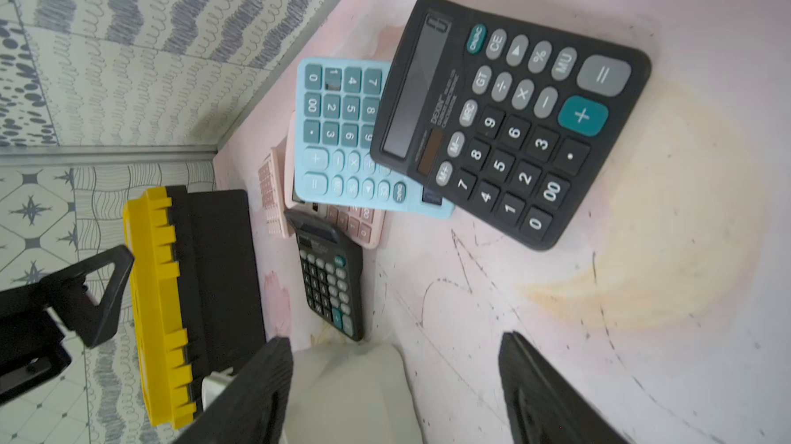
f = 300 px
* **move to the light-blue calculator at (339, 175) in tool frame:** left by 5.0 cm, down by 2.6 cm and forward by 17.7 cm
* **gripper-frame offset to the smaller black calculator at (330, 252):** left by 7.5 cm, down by 13.6 cm and forward by 21.2 cm
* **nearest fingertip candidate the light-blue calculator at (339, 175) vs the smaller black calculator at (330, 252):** light-blue calculator
